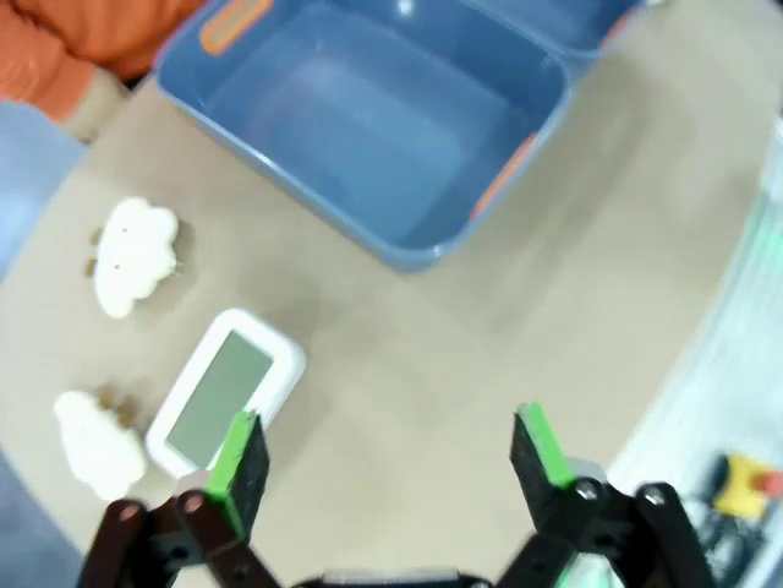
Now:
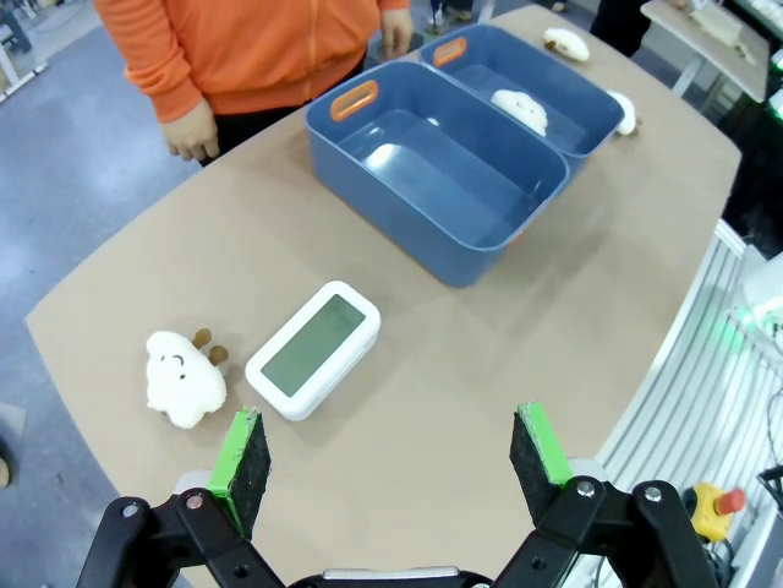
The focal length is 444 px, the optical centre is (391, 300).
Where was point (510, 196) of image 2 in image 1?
[488, 114]
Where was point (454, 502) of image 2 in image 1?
[423, 553]
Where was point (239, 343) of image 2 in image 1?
[149, 389]
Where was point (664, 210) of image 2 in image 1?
[711, 110]
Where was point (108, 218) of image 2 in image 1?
hidden
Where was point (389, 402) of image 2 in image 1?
[333, 444]
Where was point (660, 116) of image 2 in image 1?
out of view
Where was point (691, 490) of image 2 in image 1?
[726, 458]
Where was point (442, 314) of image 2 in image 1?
[394, 314]
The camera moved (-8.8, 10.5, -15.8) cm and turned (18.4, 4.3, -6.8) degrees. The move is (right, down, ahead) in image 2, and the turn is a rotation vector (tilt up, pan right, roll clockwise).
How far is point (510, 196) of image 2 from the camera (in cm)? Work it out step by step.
Same point in image 1: (488, 114)
Lens distortion: too large to triangulate
Depth by eye ≈ 56.1 cm
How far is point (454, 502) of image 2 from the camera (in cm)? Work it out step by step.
Same point in image 1: (423, 553)
Lens distortion: too large to triangulate
Depth by eye ≈ 40.2 cm
